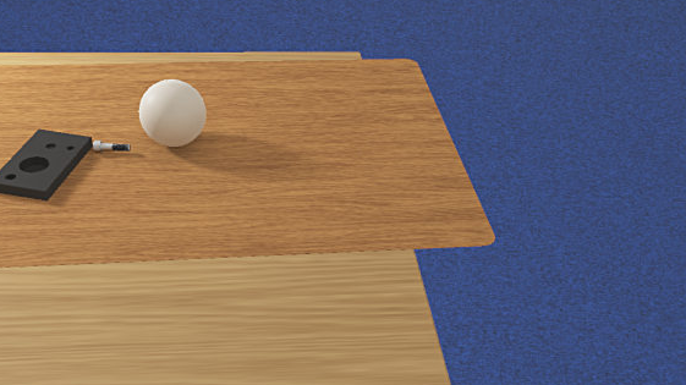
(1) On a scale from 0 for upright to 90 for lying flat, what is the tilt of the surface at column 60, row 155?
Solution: 89°
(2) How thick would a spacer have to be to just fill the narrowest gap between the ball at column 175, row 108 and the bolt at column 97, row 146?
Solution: 2.0 centimeters
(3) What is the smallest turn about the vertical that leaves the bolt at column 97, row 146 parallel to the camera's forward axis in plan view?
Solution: 87°
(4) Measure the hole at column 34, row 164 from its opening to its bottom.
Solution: 1.0 centimeters
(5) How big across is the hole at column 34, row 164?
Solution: 2.9 centimeters
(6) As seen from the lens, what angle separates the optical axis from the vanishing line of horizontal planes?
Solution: 34°
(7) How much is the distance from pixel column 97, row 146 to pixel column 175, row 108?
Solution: 9.1 centimeters
